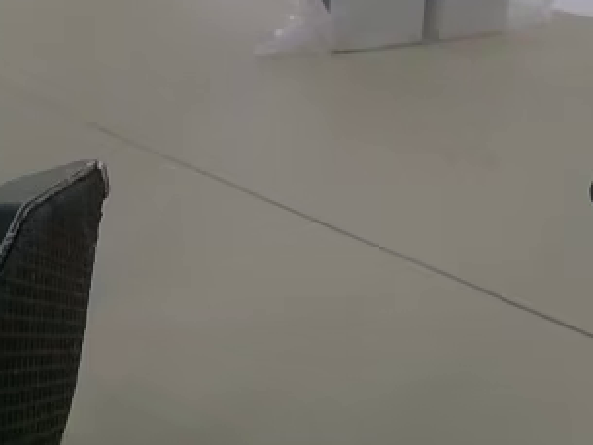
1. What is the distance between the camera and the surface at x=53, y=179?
Roughly 0.088 metres from the viewpoint.
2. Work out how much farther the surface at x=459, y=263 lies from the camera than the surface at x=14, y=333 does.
I'd say 0.324 metres.
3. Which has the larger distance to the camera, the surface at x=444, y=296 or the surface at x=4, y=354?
It would be the surface at x=444, y=296.
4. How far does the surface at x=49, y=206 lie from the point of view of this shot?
The depth is 0.080 metres.
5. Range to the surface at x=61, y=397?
Somewhere near 0.082 metres.
